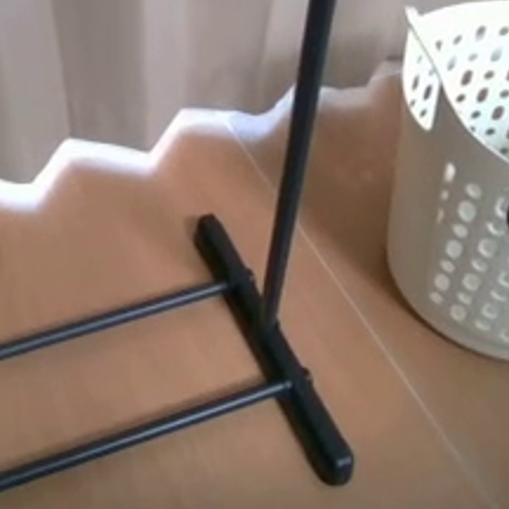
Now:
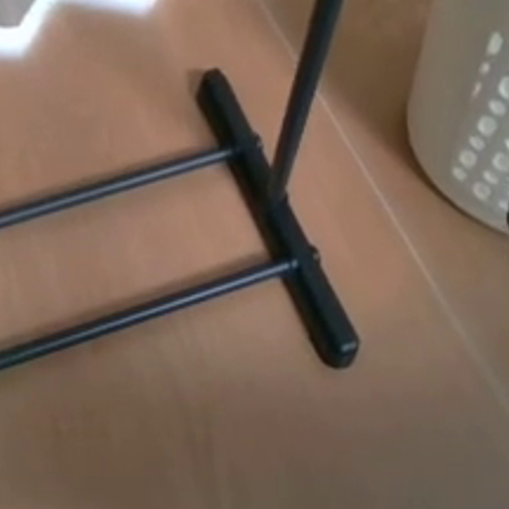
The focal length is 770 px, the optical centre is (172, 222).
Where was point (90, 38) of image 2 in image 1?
[98, 196]
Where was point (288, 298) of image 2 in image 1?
[283, 417]
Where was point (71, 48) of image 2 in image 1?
[81, 204]
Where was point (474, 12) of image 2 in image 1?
[429, 147]
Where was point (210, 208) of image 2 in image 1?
[208, 336]
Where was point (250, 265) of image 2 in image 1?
[247, 387]
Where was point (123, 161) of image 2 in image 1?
[127, 296]
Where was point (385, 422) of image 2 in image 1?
out of view
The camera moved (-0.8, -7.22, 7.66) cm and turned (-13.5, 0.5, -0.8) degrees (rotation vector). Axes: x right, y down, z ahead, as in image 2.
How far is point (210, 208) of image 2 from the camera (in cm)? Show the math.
Match in image 1: (208, 336)
Lens distortion: small
Corrected for the turn = (208, 336) rotated by (13.5, -0.5, 0.8) degrees = (201, 154)
Disparity in y = 154 - 208 = -54 px
Pixels from centre = 154 - 222 = -68 px
Depth = (focal length * move down - pixels from centre * move ahead) / disparity = (770 * (-7.22) - (-68) * 7.66) / (-54) = (-5559.4 - (-520.88)) / (-54) = -5038.52 / (-54) = 93.3 cm
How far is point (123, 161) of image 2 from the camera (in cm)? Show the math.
Match in image 1: (127, 296)
Lens distortion: small
Corrected for the turn = (127, 296) rotated by (13.5, -0.5, 0.8) degrees = (120, 113)
Disparity in y = 113 - 161 = -48 px
Pixels from centre = 113 - 222 = -109 px
Depth = (focal length * move down - pixels from centre * move ahead) / disparity = (770 * (-7.22) - (-109) * 7.66) / (-48) = (-5559.4 - (-834.94)) / (-48) = -4724.46 / (-48) = 98.4 cm
